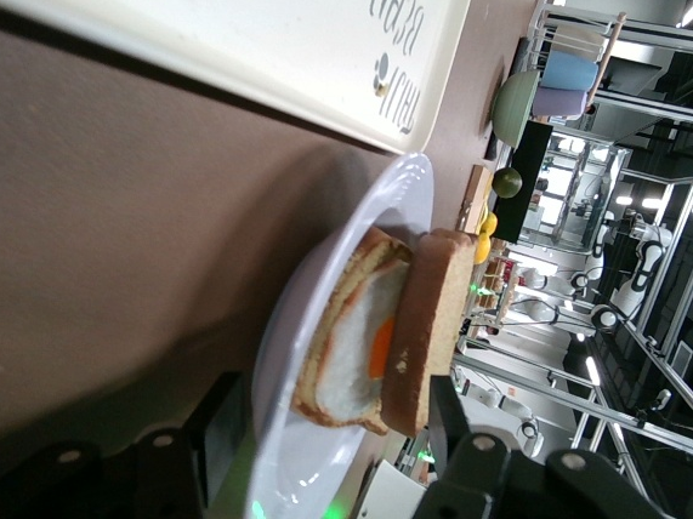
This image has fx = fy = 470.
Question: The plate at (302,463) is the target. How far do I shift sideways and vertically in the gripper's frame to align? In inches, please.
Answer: left by 1.0 inches, then down by 2.8 inches

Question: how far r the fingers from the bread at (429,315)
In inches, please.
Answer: roughly 2.9 inches

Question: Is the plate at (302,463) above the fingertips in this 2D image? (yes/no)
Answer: no

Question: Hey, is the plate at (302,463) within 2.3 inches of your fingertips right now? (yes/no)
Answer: no

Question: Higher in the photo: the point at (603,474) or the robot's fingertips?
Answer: the robot's fingertips

